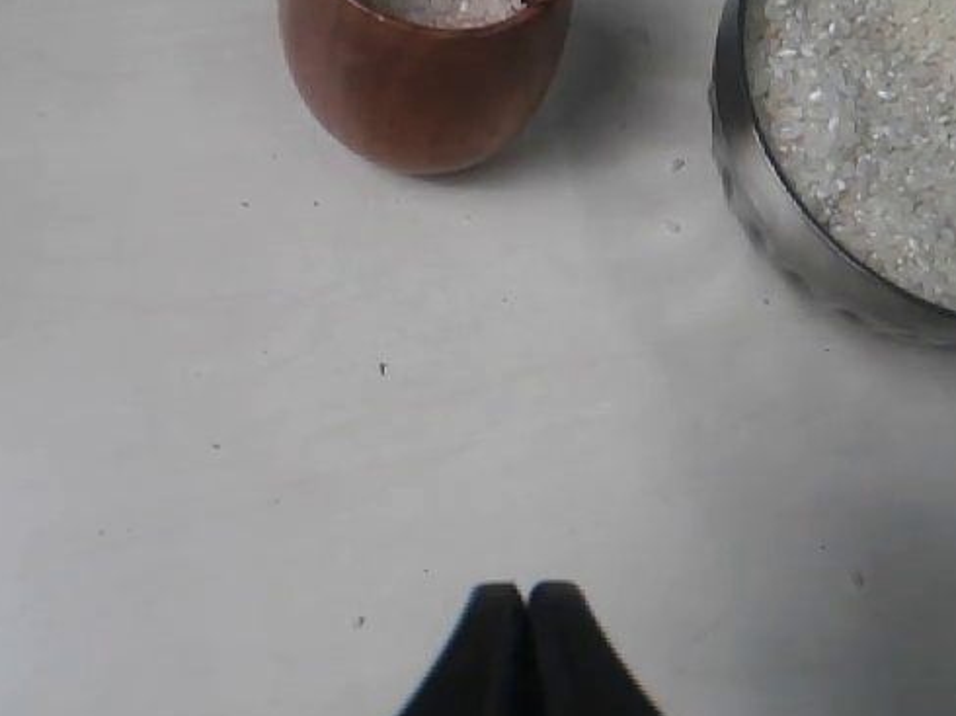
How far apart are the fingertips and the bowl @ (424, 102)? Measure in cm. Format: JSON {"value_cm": 15.8}
